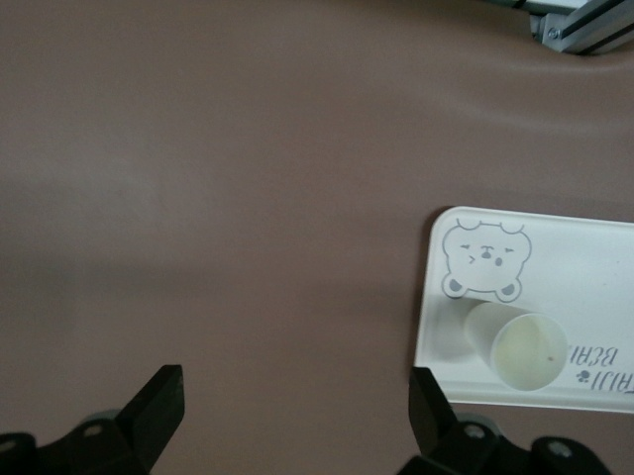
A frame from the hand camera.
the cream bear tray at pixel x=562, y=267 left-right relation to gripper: Right.
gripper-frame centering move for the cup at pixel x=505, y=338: Right: 18.6 cm / down: 4.8 cm.
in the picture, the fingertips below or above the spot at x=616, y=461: Above.
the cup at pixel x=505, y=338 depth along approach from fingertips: 19.6 cm.
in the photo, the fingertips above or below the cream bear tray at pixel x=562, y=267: Below.
